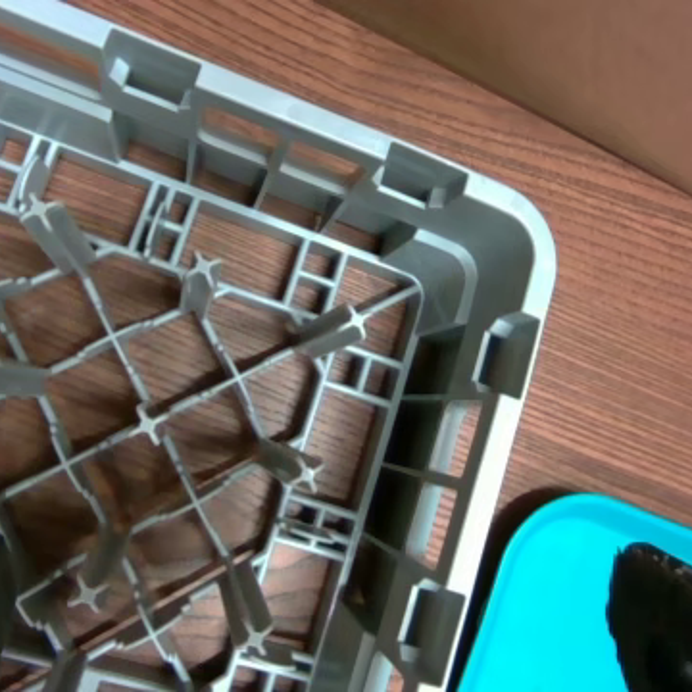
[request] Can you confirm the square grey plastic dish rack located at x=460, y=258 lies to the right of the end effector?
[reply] yes
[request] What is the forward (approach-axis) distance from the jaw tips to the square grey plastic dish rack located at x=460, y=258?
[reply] Looks like 6.9 inches.
